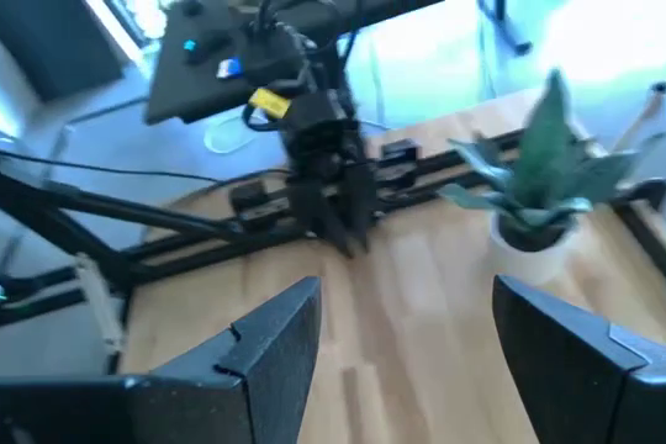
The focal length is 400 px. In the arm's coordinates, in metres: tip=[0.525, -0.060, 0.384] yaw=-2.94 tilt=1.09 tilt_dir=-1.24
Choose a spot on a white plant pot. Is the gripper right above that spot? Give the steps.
White plant pot: pixel (533, 241)
Going straight down, the gripper lands: below the image
Gap right in the image ≈ 0.105 m
Gap up in the image ≈ 0.225 m
Image right, in the arm's axes = (cos(yaw), sin(yaw)) = (cos(-2.94), sin(-2.94)) = (-0.980, -0.200)
Image up, in the arm's axes = (-sin(yaw), cos(yaw)) = (0.200, -0.980)
Move = gap right · image right + gap up · image up = 0.105 · (-0.980, -0.200) + 0.225 · (0.200, -0.980) = (-0.058, -0.241) m
Target = tip + move = (0.525, -0.060) + (-0.058, -0.241) = (0.467, -0.301) m
Length of the move = √((-0.058)² + (-0.241)²) = 0.248 m
Lined up (within 0.02 m)? 0.248 ≥ 0.02, so no
